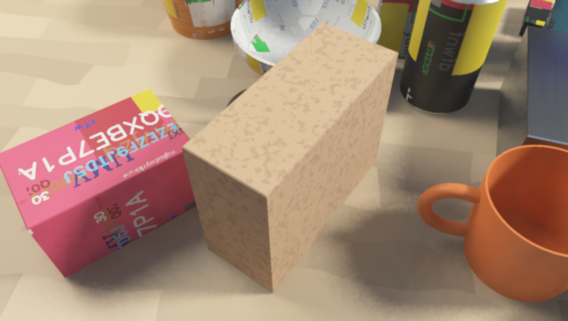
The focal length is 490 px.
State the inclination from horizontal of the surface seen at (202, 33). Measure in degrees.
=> 82°
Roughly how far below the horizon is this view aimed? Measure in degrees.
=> 50°
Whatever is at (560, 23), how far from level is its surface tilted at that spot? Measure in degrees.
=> 90°
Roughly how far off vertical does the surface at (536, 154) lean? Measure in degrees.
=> 1°
